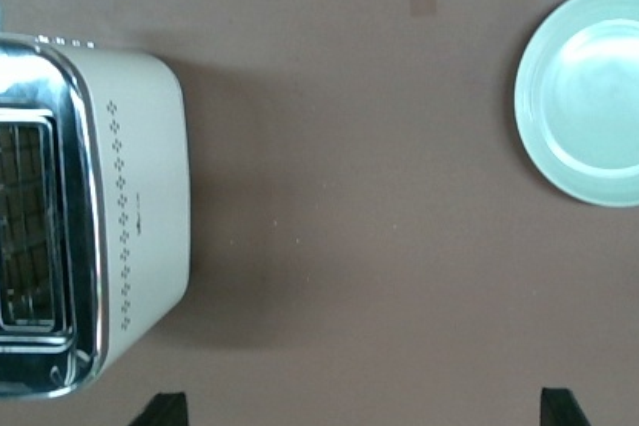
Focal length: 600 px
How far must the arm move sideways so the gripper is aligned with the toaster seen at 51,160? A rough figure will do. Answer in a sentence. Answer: Seen from the wrist camera, the toaster seen at 51,160 is offset from the fingertips by 219 mm to the left.
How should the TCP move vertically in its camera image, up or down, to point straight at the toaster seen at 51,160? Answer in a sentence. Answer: For pointing at the toaster seen at 51,160, the required shift in the wrist image is up.
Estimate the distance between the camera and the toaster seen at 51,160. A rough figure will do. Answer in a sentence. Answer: The depth of the toaster seen at 51,160 is 381 mm.
